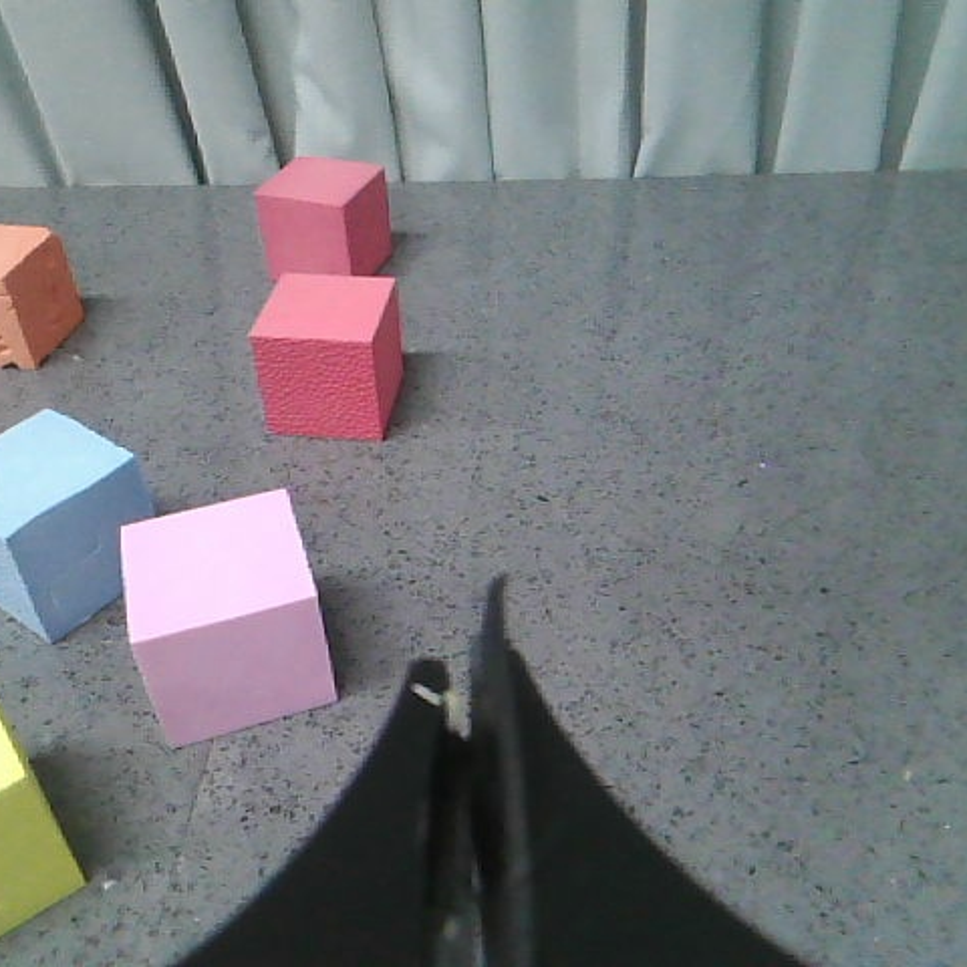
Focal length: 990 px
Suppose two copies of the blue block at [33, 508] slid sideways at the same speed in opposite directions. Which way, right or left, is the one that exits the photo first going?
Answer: left
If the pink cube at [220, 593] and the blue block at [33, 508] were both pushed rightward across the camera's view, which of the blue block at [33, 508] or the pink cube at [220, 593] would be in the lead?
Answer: the pink cube
